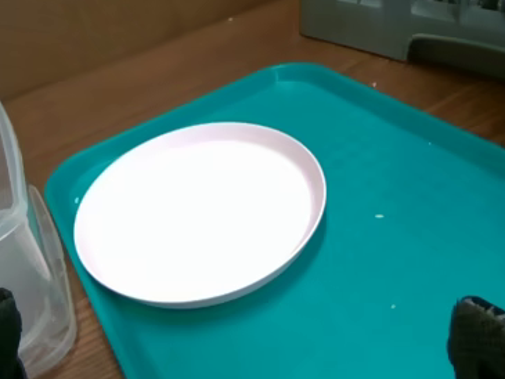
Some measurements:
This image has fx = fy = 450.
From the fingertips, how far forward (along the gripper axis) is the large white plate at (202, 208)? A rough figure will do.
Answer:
0.22 m.
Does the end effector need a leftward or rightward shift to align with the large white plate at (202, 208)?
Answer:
Left, as far as I can tell.
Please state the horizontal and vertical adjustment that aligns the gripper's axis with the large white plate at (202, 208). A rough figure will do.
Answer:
Go 0.03 m to the left and 0.12 m down.
